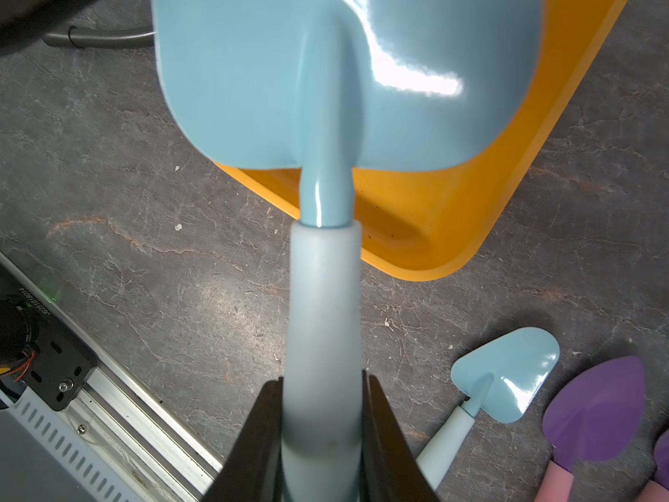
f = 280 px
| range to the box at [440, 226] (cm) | 27 |
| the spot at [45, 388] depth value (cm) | 29 |
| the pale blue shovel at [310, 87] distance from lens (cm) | 6 |
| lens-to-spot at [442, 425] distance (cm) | 29 |
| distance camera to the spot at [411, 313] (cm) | 29 |
